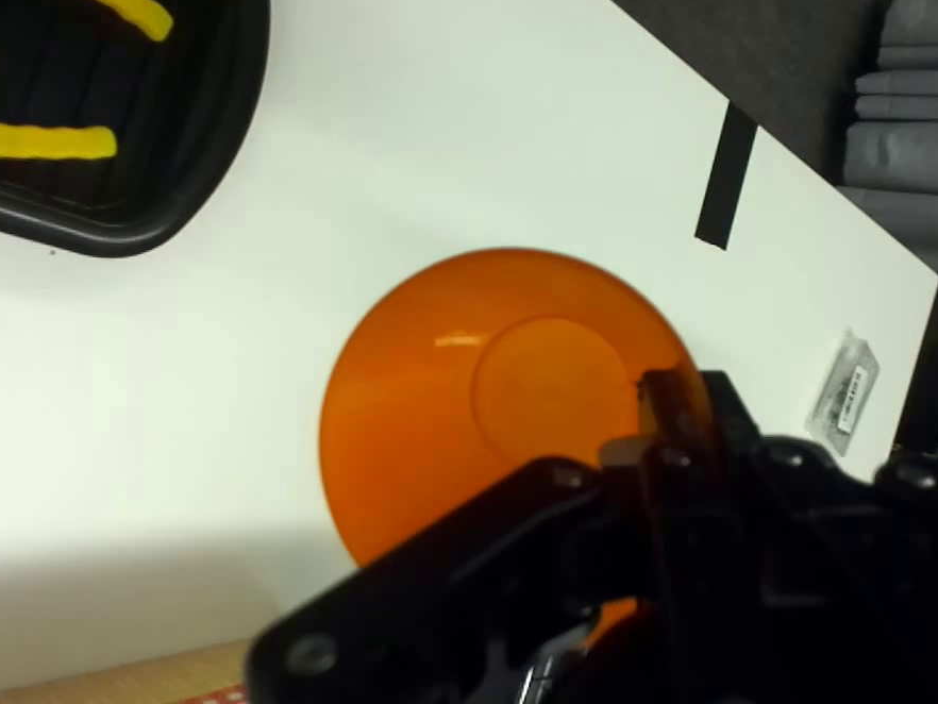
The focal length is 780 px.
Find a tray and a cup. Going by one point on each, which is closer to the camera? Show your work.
Tray: at (204, 150), depth: about 33.1 cm
Cup: at (449, 406), depth: about 18.7 cm
Compare the depths: 18.7 < 33.1
Closer: cup
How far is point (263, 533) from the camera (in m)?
0.41
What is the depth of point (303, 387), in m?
0.41
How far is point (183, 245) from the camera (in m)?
0.35
